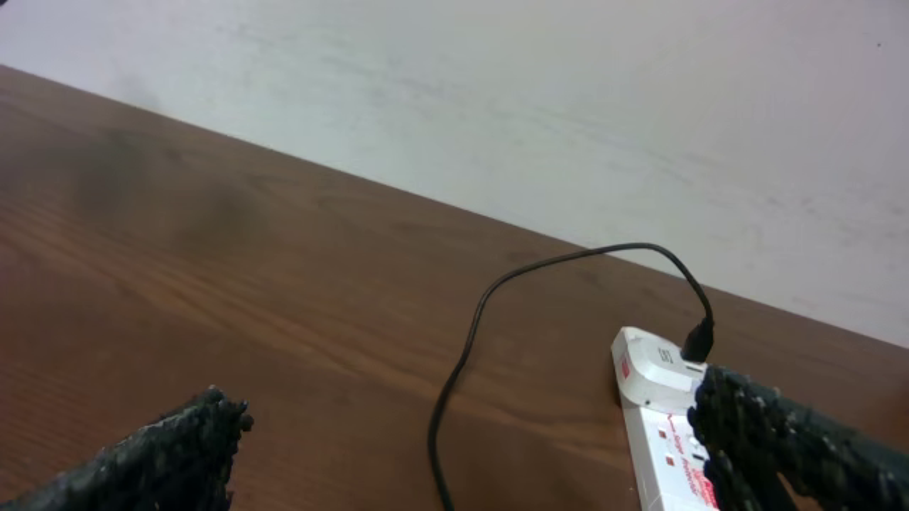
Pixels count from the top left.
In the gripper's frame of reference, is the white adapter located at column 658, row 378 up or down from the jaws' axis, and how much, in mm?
Down: 139 mm.

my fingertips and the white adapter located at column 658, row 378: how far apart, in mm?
About 270 mm.

